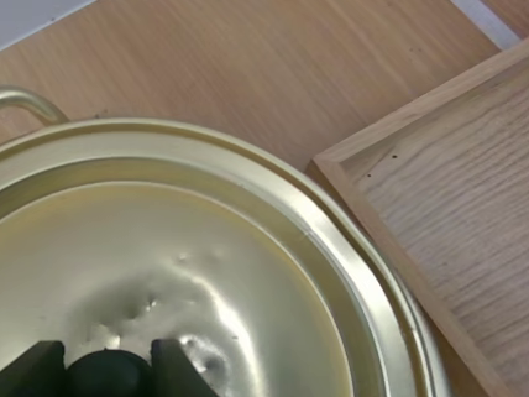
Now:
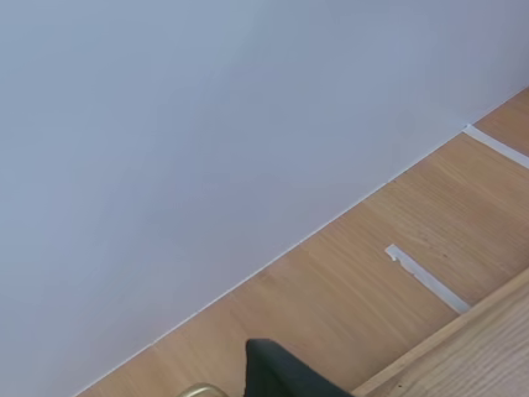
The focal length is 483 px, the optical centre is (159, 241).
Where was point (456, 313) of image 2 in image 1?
[496, 48]
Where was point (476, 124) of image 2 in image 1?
out of view
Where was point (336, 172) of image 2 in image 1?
out of view
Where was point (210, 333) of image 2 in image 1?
[70, 54]
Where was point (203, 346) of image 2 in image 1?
[54, 76]
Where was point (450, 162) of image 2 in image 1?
out of view
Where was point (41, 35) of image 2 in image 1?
out of view
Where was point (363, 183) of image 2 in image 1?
out of view
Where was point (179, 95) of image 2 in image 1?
out of view
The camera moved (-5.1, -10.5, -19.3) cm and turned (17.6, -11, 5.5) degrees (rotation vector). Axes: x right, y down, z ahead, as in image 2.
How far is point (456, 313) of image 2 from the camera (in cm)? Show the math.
In image 1: (496, 48)
Lens distortion: small
With the camera's turn undone = (496, 48) rotated by (-17.6, 11, -5.5) degrees = (601, 151)
Shift in y = 151 - 313 = -162 px
Pixels from centre = 151 - 241 = -90 px
Depth = (focal length · move down - pixels from centre · move ahead) / shift = (483 · (-10.5) - (-90) · (-19.3)) / (-162) = (-5071.5 - 1737) / (-162) = -6808.5 / (-162) = 42.0 cm
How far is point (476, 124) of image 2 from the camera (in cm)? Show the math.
In image 1: out of view, so can't triangulate
Depth ≈ 51.5 cm
